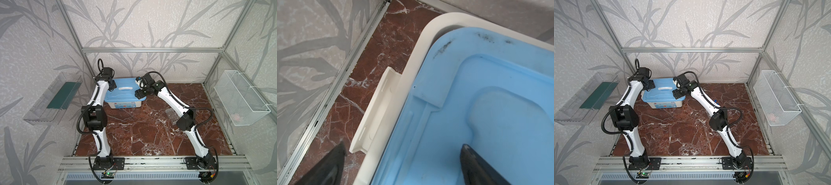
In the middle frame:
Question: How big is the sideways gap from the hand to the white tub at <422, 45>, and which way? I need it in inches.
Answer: Right: 0.9 in.

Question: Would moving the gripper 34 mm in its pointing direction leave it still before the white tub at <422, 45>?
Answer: Yes.

